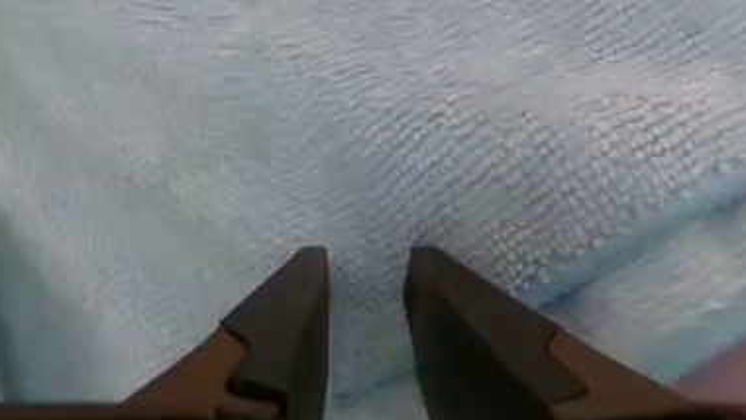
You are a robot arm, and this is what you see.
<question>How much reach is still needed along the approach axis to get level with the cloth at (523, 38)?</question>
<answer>It's 2.5 cm.</answer>
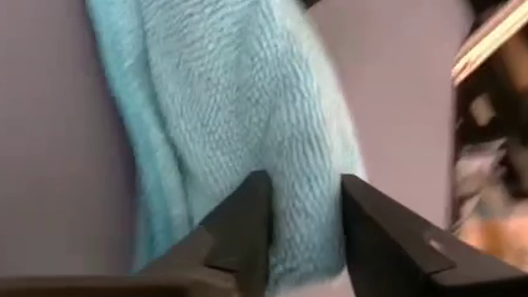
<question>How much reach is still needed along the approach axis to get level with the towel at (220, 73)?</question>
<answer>It's 0.6 cm.</answer>
